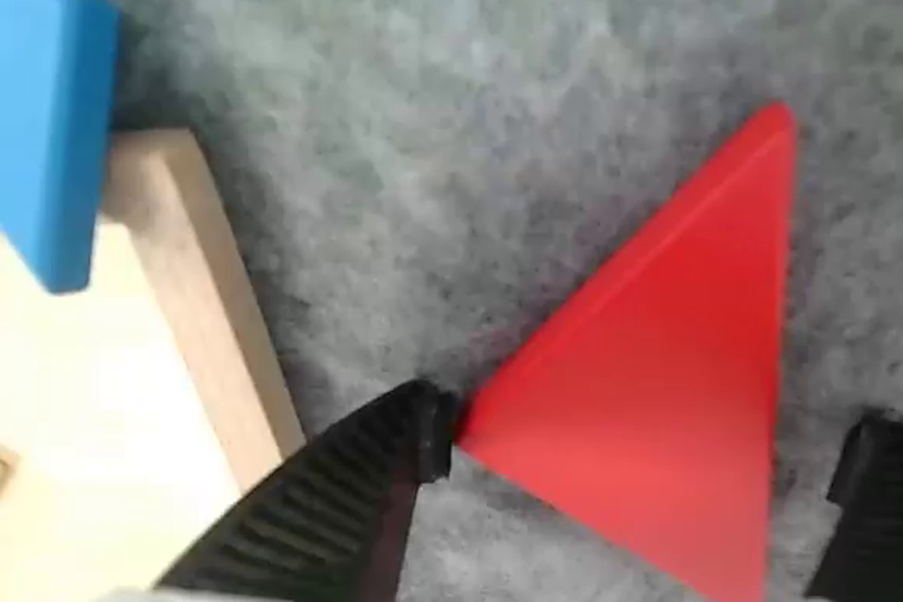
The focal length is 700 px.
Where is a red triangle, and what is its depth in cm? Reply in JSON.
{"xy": [670, 414], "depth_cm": 10.4}
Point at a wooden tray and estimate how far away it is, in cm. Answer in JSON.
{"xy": [195, 288], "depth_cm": 9.8}
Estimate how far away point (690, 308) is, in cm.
9.5
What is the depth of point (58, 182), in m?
0.08
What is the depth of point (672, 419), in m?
0.10
